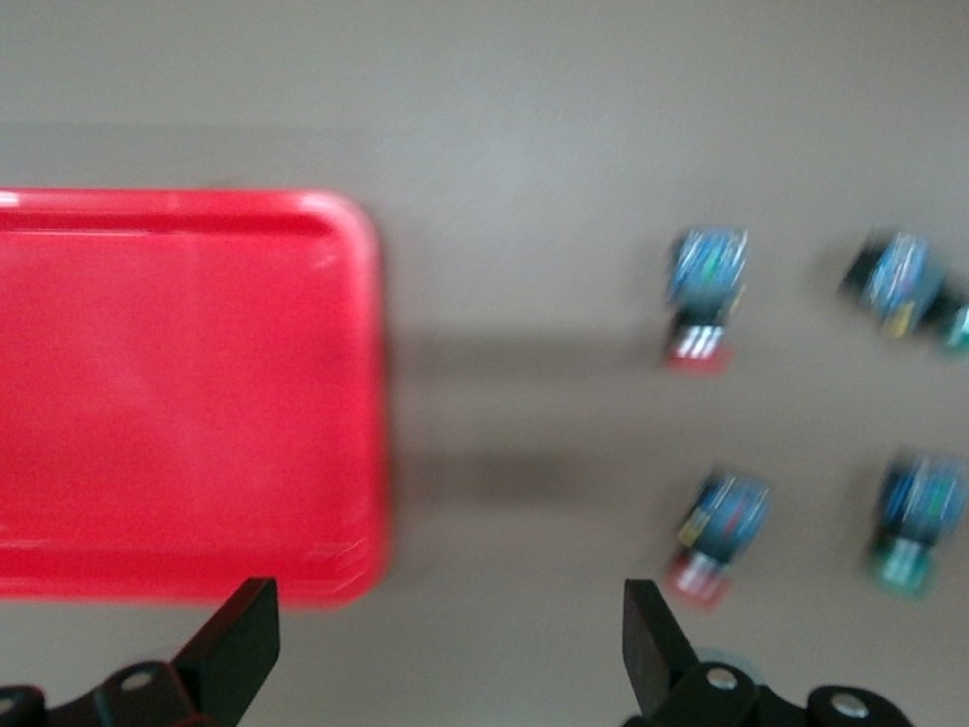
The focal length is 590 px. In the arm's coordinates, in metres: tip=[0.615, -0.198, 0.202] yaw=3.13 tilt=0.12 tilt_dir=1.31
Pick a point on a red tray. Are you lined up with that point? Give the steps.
Red tray: at (193, 370)
Spot straight below the gripper: (483, 396)
Error right in the picture ≈ -0.187 m
Error up in the picture ≈ 0.022 m
Picture right, in the arm's axes = (cos(yaw), sin(yaw)) = (cos(3.13), sin(3.13)) = (-1.000, 0.012)
Picture up, in the arm's axes = (-sin(yaw), cos(yaw)) = (-0.012, -1.000)
Move = error right * picture right + error up * picture up = -0.187 * (-1.000, 0.012) + 0.022 * (-0.012, -1.000) = (0.187, -0.024) m
New position = tip + move = (0.615, -0.198) + (0.187, -0.024) = (0.802, -0.222) m
Length of the move = sqrt(0.187^2 + (-0.024)^2) = 0.189 m
Lined up (within 0.02 m)? 0.189 >= 0.02, so no
